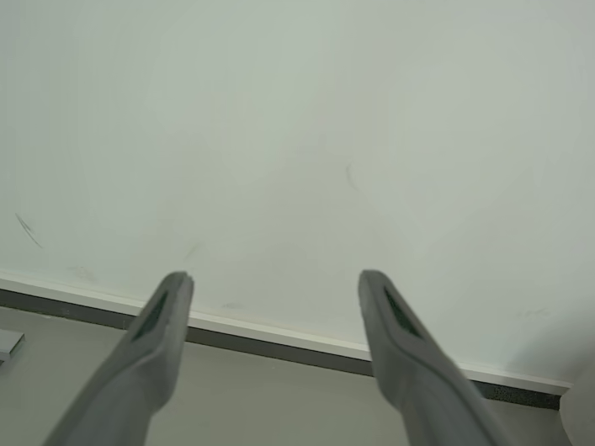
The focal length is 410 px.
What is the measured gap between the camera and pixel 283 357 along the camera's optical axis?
0.732 meters

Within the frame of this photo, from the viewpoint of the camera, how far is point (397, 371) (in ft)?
0.268

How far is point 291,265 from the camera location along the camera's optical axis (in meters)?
0.647

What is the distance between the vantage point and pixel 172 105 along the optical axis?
531mm

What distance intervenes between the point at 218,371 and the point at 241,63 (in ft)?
1.591

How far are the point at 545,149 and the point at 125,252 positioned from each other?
617 millimetres

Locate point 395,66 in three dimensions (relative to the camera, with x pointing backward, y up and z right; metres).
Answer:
(-0.513, 0.187, 0.115)

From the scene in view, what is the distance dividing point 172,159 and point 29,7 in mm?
243

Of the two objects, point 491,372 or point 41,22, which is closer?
point 41,22

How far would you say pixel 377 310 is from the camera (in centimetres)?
9.1

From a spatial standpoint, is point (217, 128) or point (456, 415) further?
point (217, 128)

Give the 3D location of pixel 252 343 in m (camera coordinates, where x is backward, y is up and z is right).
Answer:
(-0.719, -0.217, -0.082)

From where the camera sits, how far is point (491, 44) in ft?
1.649

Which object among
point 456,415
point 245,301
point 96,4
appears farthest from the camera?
point 245,301

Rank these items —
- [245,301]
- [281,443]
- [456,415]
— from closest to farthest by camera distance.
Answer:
[456,415], [281,443], [245,301]

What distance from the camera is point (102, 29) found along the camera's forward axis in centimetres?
48.9

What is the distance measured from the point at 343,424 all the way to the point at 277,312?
8.26 inches

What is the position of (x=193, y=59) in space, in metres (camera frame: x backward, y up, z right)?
(-0.506, 0.200, -0.127)

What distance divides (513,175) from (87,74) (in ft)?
1.881

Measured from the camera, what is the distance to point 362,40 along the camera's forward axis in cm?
50.0

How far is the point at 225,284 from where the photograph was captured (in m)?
0.665

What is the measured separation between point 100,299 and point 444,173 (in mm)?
576

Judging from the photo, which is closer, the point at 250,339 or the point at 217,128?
the point at 217,128
